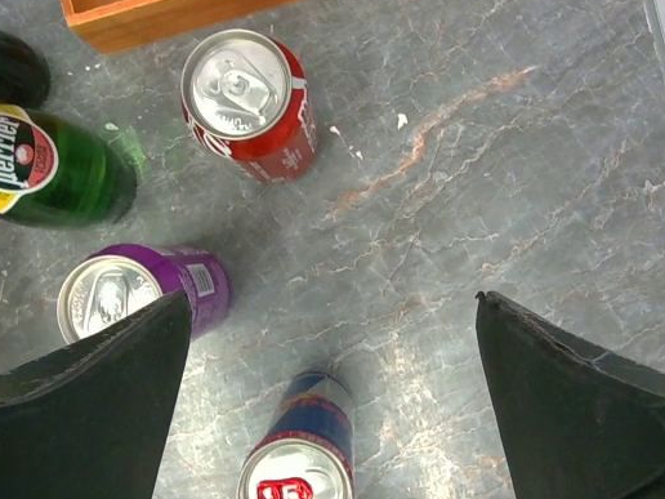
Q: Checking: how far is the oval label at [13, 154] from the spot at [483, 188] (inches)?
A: 11.0
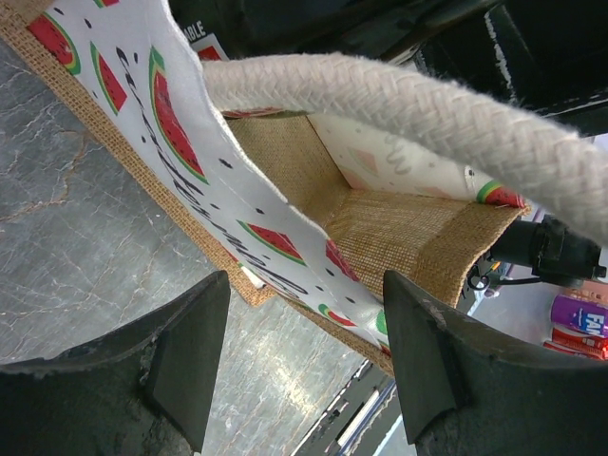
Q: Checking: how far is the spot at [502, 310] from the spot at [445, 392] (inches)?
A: 24.1
